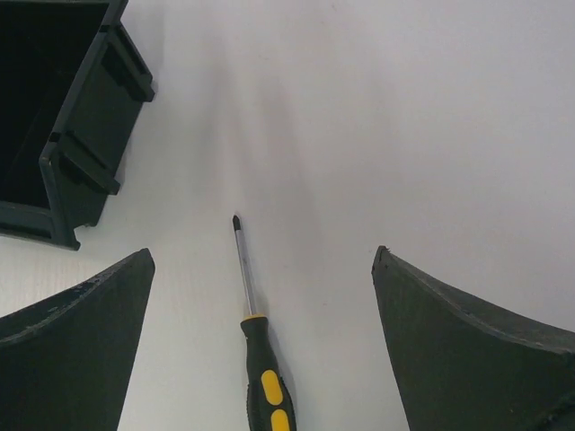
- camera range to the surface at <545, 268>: 260 mm
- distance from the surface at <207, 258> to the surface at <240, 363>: 74 mm
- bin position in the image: <91, 121>
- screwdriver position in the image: <260, 364>
